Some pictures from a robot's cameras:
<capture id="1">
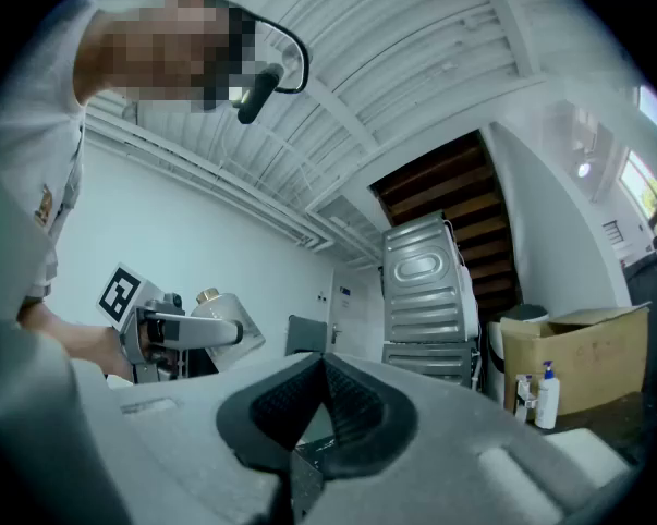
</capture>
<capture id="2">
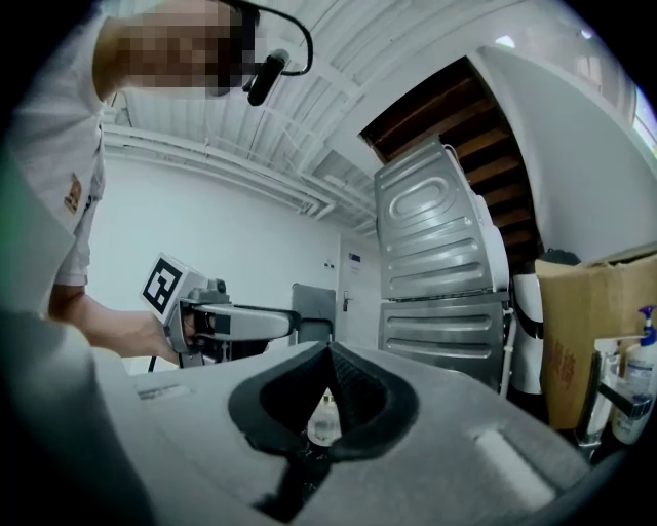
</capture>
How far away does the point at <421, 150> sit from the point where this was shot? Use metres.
around 0.66 m
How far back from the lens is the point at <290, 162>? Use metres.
around 1.80 m
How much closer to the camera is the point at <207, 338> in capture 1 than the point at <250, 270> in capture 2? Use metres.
1.64 m
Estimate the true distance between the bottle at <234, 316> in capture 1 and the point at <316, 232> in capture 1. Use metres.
around 2.20 m
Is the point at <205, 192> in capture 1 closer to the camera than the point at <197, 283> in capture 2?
no
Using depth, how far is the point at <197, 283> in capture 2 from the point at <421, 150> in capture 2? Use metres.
around 1.06 m
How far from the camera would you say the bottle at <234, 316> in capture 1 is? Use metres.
around 0.16 m
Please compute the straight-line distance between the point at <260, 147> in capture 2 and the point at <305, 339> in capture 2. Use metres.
around 2.46 m
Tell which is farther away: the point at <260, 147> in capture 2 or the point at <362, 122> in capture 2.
the point at <260, 147> in capture 2
